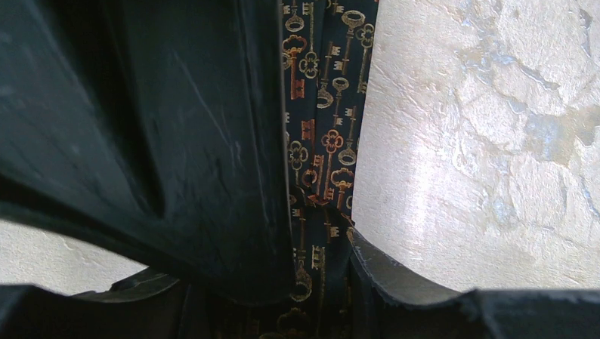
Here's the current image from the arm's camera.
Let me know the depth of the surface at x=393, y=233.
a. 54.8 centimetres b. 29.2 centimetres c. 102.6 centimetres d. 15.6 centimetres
d.
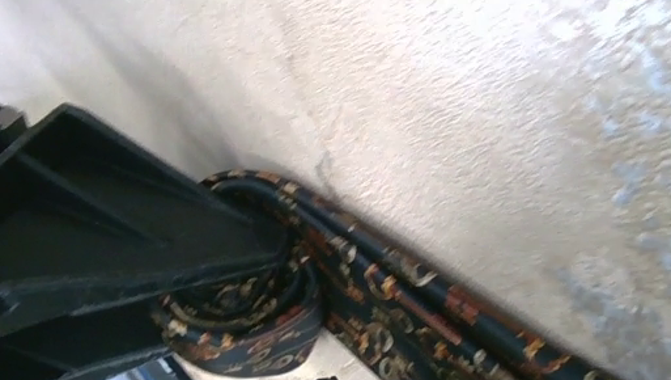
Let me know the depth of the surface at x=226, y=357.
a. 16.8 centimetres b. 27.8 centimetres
a.
